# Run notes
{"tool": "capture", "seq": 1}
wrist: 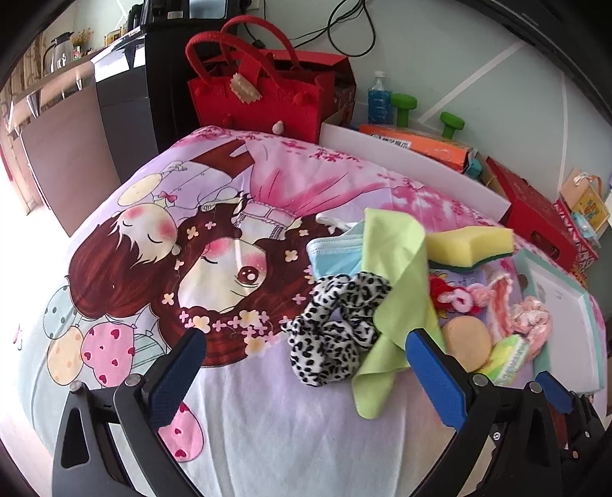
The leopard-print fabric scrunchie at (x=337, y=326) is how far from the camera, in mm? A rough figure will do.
Estimated at 154 mm.
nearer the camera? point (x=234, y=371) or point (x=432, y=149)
Point (x=234, y=371) is closer.
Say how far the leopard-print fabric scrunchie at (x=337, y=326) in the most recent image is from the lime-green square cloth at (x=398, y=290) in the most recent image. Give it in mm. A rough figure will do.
They're about 48 mm apart.
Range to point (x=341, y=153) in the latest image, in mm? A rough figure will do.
383 mm, roughly.
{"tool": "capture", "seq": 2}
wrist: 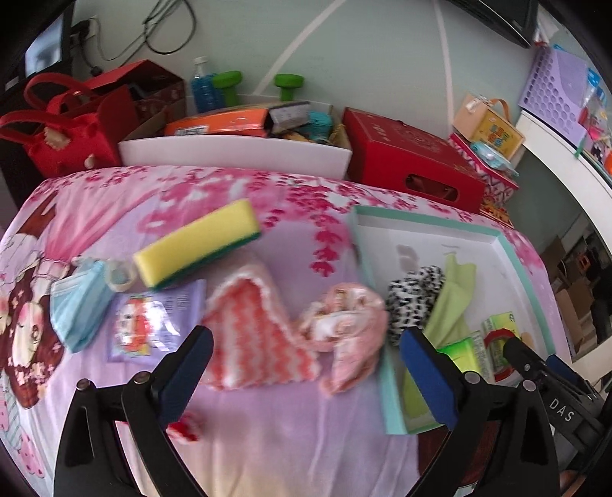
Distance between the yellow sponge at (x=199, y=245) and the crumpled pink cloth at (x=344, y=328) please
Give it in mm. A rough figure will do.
Close to 111 mm.
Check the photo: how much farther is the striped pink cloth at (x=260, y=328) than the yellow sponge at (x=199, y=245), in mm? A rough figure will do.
By about 23 mm.
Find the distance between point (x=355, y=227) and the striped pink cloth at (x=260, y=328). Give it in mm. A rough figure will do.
Roughly 139 mm.
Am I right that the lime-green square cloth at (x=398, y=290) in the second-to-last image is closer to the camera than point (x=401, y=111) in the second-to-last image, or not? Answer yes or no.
Yes.
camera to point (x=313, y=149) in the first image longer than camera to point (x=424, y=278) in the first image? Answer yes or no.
Yes.
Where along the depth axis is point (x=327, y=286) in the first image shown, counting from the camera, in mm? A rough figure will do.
It's about 146 mm away.
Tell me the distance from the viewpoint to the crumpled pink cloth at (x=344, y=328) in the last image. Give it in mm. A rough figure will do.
146 mm from the camera.
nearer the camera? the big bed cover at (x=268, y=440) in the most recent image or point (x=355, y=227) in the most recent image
Looks like the big bed cover at (x=268, y=440) in the most recent image.
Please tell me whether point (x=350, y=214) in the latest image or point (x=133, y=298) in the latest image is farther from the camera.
Point (x=350, y=214) in the latest image is the more distant one.
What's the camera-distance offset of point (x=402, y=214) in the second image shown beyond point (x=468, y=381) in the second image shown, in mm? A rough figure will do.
Approximately 210 mm.
